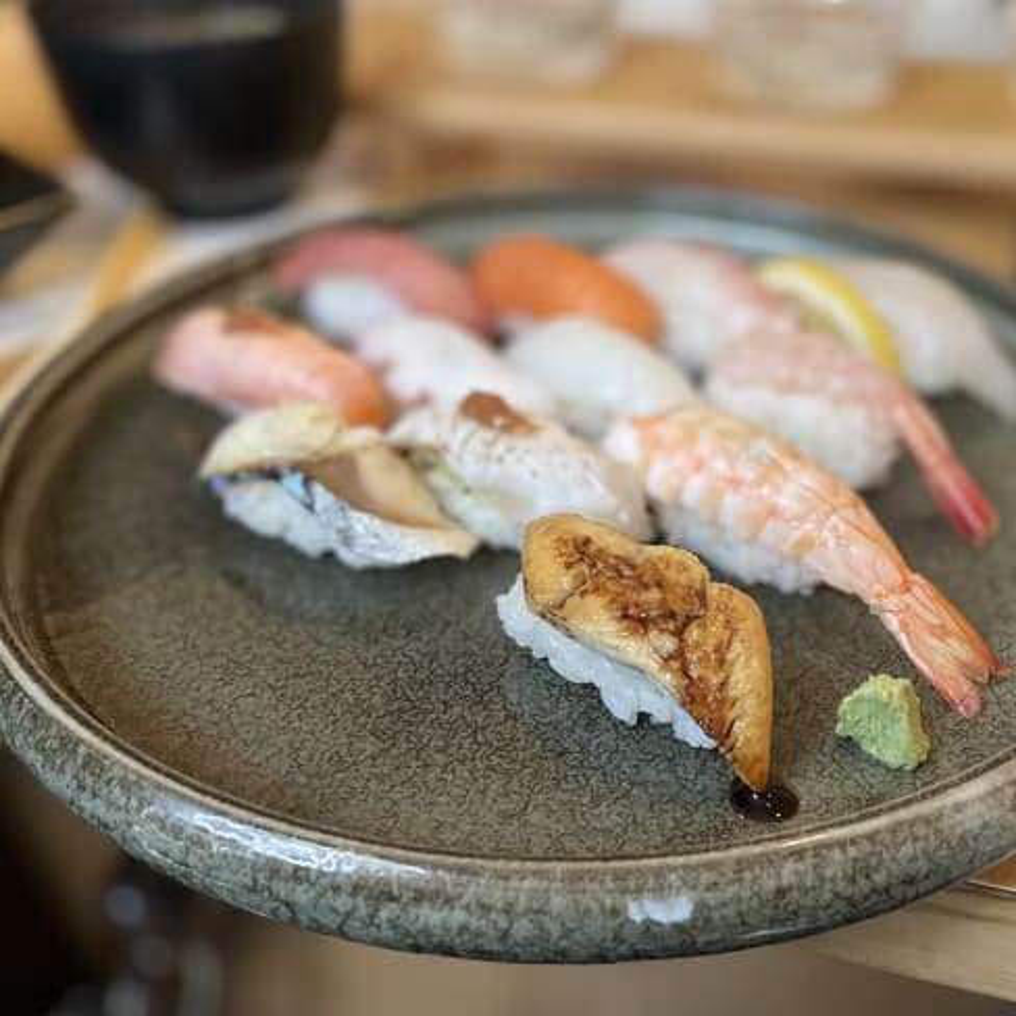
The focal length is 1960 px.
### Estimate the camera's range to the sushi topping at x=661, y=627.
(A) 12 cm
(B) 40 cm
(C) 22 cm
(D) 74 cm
(B) 40 cm

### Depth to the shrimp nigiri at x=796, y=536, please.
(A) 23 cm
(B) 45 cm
(B) 45 cm

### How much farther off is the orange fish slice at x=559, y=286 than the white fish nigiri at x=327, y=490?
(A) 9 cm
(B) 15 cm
(A) 9 cm

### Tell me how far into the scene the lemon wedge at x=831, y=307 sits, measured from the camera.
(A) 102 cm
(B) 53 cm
(B) 53 cm

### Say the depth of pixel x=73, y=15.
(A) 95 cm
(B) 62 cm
(B) 62 cm

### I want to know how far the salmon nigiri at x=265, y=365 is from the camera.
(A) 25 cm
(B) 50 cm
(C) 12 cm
(B) 50 cm

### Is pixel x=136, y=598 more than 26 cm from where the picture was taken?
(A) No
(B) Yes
(B) Yes

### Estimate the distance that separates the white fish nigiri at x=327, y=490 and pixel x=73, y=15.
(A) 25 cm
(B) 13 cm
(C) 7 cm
(A) 25 cm

